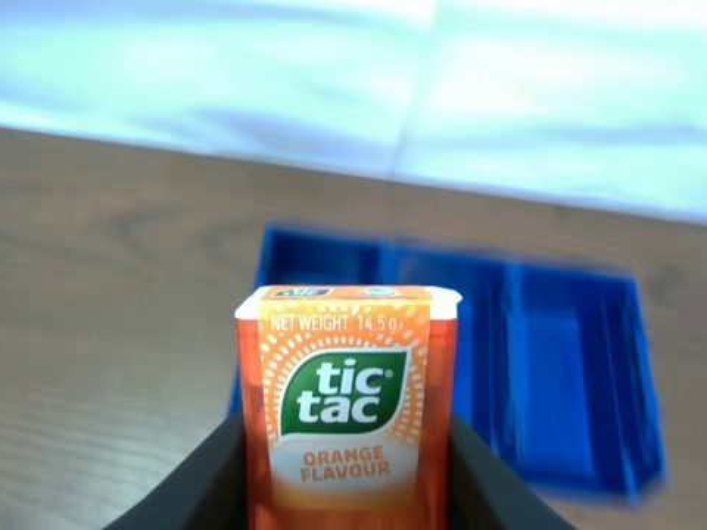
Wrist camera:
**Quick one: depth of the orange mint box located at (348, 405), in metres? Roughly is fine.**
Approximately 0.08m.

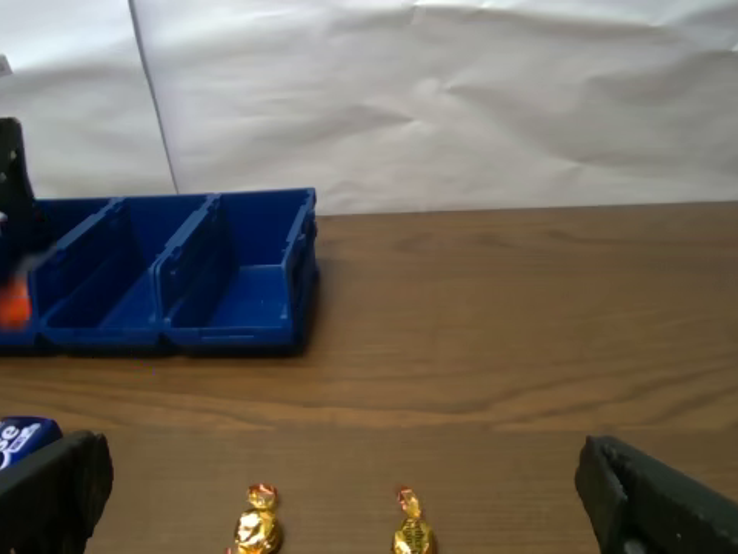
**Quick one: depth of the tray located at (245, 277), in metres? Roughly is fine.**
Approximately 0.48m.

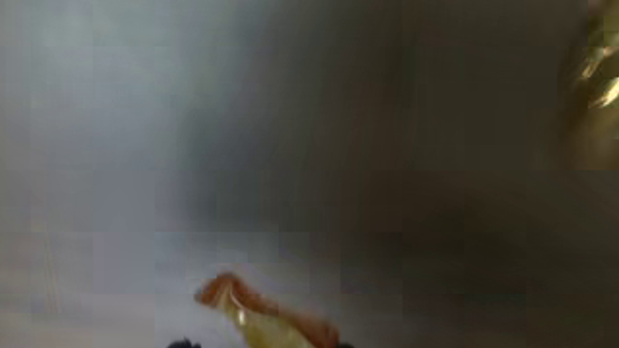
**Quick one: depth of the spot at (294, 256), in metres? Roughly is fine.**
Approximately 0.19m.

